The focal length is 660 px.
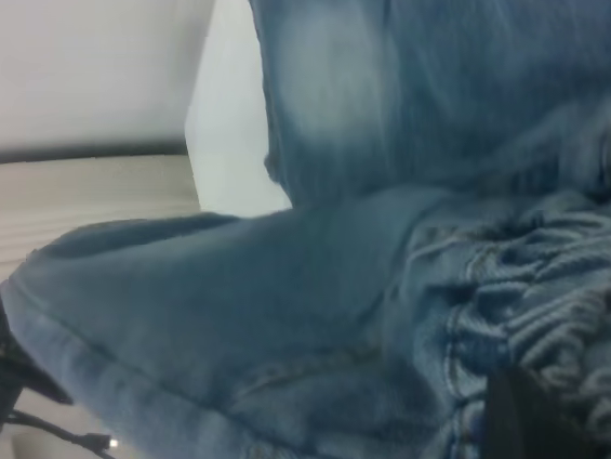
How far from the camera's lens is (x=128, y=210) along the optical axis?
1081mm

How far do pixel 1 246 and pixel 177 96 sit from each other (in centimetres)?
35.4

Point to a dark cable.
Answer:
(65, 438)

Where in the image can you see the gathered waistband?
[562,293]

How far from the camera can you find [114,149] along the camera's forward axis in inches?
45.63

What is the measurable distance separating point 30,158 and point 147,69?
1.034 ft

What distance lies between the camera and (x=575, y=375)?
0.132 meters

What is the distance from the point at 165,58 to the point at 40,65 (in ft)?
0.536

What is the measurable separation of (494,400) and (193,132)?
0.913 meters

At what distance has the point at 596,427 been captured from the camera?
0.119 m

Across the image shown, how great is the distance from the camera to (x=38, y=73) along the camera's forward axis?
874 mm

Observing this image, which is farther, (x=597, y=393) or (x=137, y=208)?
(x=137, y=208)

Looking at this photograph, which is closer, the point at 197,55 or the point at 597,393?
the point at 597,393

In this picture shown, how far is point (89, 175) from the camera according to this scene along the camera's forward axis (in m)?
1.077

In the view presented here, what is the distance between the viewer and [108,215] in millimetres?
1064

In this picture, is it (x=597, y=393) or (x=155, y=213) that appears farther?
(x=155, y=213)

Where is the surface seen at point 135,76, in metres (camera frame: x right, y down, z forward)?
(-0.243, -0.219, 0.944)

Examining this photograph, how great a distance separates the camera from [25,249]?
1031 mm

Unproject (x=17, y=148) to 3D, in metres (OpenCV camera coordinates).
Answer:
(-0.465, -0.130, 1.066)
